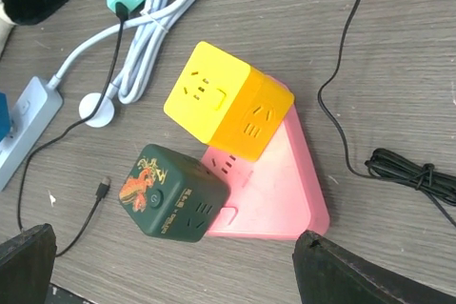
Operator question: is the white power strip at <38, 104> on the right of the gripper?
no
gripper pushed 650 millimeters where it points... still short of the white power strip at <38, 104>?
no
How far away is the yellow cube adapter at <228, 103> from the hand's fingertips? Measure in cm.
14.5 centimeters
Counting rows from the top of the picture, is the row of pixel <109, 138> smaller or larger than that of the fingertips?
smaller
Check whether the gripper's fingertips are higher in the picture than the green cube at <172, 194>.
no
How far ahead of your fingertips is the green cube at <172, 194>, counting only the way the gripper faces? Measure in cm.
10.3 centimeters
